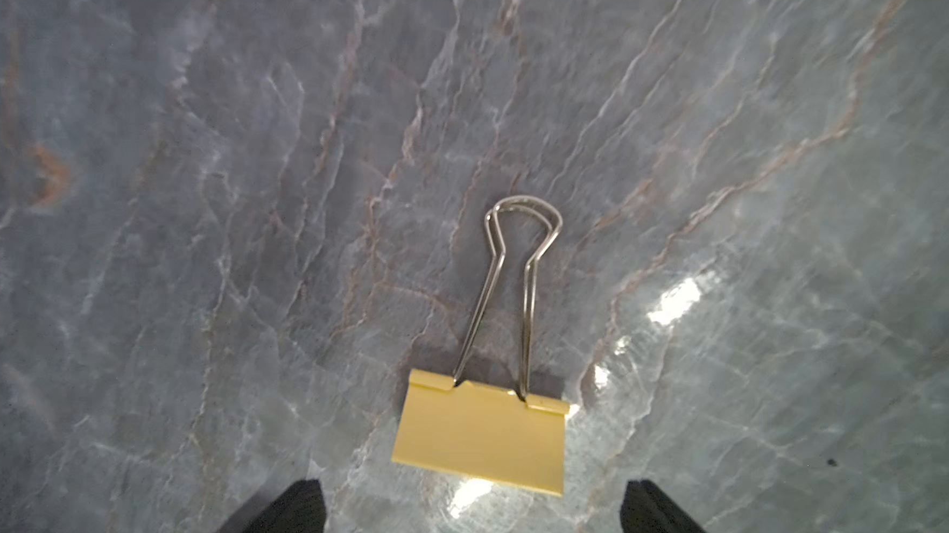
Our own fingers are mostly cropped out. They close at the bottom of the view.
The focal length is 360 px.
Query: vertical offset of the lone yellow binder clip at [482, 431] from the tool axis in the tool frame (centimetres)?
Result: up by 0.6 centimetres
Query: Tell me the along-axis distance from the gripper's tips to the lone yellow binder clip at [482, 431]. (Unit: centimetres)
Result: approximately 1.8 centimetres
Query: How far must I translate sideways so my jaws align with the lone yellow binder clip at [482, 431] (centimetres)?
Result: right by 0.3 centimetres
